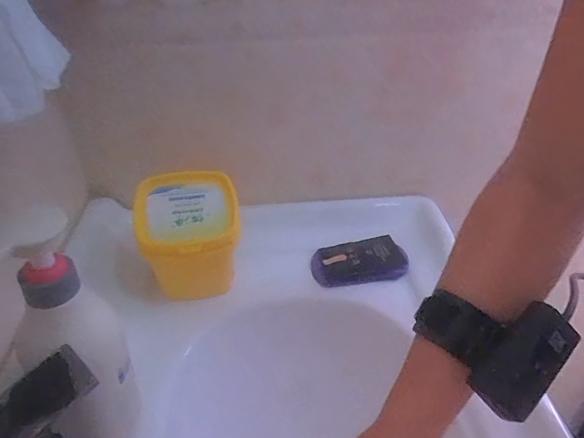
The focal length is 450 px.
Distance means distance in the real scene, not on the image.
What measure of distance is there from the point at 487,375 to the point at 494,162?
449mm

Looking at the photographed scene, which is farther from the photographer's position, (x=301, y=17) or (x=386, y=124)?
(x=386, y=124)

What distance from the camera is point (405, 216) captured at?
644 millimetres

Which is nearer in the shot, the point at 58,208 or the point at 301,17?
the point at 301,17

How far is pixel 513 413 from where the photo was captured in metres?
0.26

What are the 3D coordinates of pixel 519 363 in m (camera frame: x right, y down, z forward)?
(0.136, 0.087, 0.270)

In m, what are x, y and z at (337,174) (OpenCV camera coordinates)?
(0.065, -0.063, 0.641)

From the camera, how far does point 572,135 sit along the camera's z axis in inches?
11.11

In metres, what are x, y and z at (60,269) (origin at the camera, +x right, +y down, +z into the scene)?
(-0.157, 0.034, 0.306)

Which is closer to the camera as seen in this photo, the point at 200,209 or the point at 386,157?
the point at 200,209

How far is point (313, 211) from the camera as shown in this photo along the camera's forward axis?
2.132 feet

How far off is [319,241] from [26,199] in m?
0.39

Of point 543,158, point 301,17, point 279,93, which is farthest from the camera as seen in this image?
point 279,93

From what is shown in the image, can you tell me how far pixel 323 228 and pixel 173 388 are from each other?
291 mm

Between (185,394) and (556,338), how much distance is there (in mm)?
352

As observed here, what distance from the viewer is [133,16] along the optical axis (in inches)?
19.79

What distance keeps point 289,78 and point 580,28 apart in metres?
0.35

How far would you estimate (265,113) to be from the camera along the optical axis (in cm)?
59.8

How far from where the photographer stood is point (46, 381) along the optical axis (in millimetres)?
257

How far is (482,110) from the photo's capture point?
0.61 meters

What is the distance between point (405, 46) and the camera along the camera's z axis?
54.2 centimetres

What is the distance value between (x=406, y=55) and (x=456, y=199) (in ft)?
0.77

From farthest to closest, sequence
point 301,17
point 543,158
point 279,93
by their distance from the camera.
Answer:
point 279,93 > point 301,17 > point 543,158
